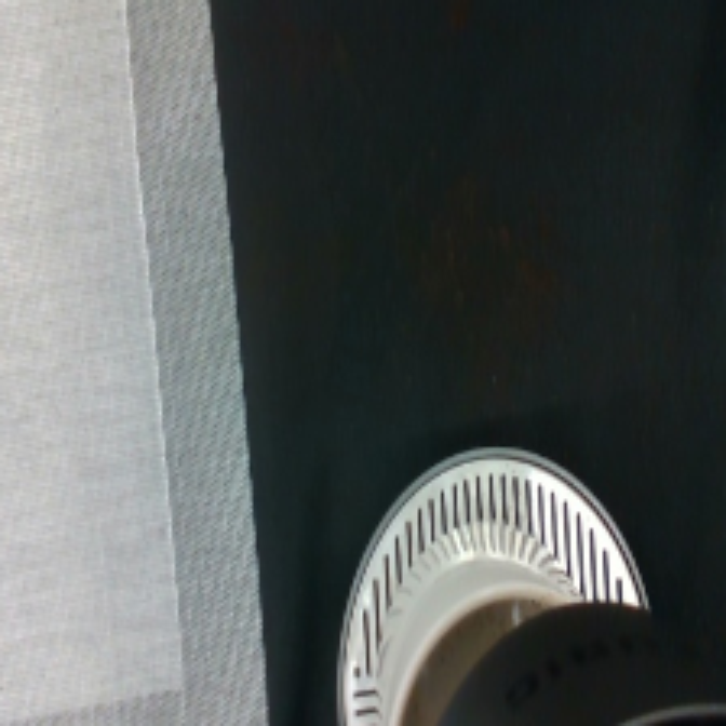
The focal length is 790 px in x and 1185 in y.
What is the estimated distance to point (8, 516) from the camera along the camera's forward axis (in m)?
0.403

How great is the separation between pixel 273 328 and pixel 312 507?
0.063 metres

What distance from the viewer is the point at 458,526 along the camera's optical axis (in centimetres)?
37.4

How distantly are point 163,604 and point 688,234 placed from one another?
28.9cm

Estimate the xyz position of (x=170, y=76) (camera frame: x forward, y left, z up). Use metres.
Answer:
(0.400, 0.102, 0.096)

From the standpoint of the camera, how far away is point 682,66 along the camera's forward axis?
39.8 centimetres

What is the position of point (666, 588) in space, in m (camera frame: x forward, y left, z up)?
(0.398, -0.144, -0.074)

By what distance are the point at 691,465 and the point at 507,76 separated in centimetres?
15.8

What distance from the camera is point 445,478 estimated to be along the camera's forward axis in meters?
0.377

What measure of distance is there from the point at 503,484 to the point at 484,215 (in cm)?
9.1

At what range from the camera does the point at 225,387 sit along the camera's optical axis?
401 mm

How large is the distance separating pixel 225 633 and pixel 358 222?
0.153 m

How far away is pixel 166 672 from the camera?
1.318ft

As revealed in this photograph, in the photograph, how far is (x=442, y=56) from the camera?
0.398 meters

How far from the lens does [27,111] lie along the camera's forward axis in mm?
402

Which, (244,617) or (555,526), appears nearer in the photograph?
(555,526)

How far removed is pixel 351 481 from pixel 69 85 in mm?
193

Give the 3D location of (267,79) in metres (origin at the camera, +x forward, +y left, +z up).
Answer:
(0.399, 0.054, 0.095)

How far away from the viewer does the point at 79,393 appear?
402 millimetres

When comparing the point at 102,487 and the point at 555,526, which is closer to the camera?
the point at 555,526
